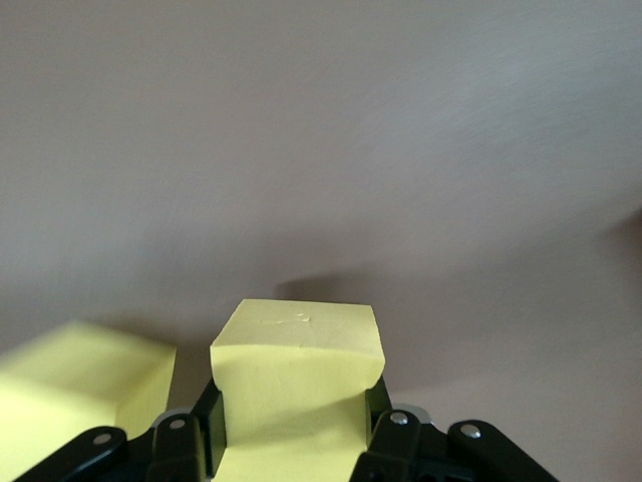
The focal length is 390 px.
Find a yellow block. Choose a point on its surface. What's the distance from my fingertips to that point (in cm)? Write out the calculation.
Where the fingertips would meet: at (297, 384), depth ≈ 16.4 cm
Yellow block: at (295, 364), depth ≈ 13.2 cm
Ahead = object depth − fingertip depth = 13.2 − 16.4 = -3.2 cm
Right of the fingertips ≈ 0.1 cm
Down from the fingertips ≈ -1.8 cm
Distance = √(ahead² + right² + down²) = √((-3.2)² + 0.1² + (-1.8)²) = 3.7 cm
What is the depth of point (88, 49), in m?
0.199
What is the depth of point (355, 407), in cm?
13.4
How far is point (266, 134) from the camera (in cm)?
20.0
